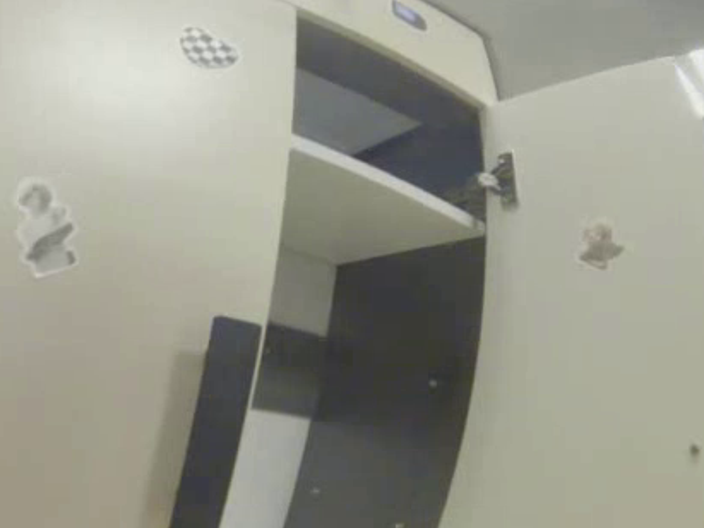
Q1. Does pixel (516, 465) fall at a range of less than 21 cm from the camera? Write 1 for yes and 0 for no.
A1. 0

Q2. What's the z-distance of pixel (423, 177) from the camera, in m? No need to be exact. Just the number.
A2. 0.63

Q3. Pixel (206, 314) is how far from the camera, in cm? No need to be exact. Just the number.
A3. 32

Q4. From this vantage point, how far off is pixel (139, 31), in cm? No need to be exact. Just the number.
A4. 34

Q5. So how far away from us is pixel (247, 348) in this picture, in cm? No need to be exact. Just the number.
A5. 29

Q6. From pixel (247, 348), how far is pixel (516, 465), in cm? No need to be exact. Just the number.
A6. 27

